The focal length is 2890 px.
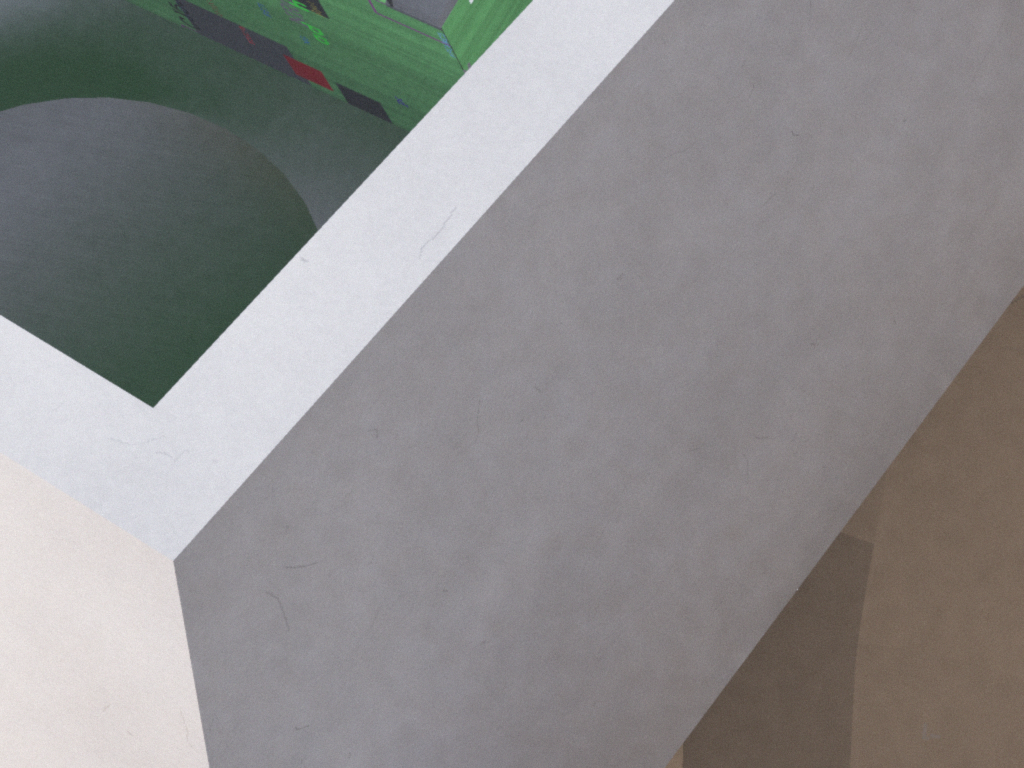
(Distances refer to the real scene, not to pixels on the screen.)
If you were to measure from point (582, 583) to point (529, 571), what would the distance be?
0.026 metres

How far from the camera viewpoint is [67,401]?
0.300 metres

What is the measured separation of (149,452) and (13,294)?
0.284m

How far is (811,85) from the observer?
0.394m

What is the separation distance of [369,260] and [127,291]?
10.60 inches

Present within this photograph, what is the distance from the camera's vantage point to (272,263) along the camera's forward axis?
0.577 metres

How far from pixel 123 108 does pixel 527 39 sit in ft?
0.932

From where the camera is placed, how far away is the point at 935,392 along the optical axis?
56.2 centimetres

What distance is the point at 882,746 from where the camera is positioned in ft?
1.719

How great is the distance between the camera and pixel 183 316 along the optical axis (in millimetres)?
570

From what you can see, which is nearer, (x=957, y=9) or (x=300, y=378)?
(x=300, y=378)

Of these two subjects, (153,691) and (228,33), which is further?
(228,33)

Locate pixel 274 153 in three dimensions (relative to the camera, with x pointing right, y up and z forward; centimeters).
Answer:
(-4.9, 4.7, 59.2)

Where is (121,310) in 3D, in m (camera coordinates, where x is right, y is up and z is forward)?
(-0.077, 0.015, 0.570)

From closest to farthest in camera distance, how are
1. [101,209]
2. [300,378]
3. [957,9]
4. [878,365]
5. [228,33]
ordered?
[300,378] → [957,9] → [228,33] → [878,365] → [101,209]

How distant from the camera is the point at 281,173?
59.0cm

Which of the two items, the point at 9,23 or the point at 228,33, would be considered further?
the point at 9,23

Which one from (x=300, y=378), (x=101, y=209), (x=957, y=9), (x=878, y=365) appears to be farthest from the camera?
(x=101, y=209)

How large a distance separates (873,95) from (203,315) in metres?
0.188

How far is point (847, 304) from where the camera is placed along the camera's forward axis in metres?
0.469

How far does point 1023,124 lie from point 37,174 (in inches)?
7.98

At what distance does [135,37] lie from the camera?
1.981 feet

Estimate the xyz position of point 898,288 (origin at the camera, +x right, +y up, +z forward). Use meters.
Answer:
(0.066, 0.016, 0.494)
